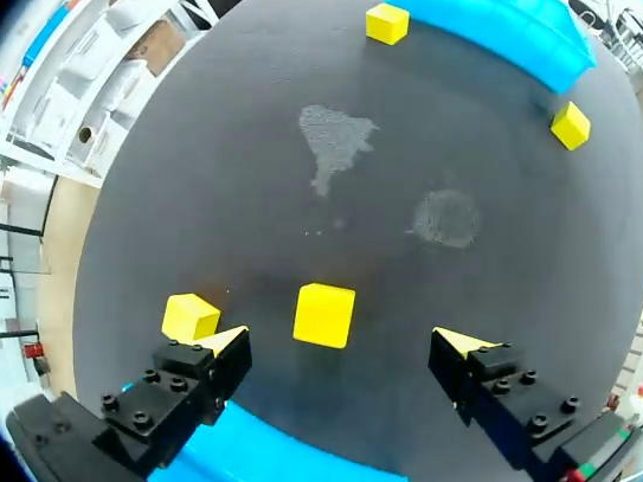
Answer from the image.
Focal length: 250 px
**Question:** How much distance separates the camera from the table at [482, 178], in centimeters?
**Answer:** ~15.0 cm

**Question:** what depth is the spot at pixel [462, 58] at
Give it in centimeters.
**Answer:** ~16.2 cm

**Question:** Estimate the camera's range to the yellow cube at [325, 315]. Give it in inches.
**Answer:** ~5.2 in

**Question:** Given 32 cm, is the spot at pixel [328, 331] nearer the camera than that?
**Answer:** Yes

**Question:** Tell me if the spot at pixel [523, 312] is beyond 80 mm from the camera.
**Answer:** Yes

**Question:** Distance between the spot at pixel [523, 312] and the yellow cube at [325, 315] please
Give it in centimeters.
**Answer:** ~14.7 cm

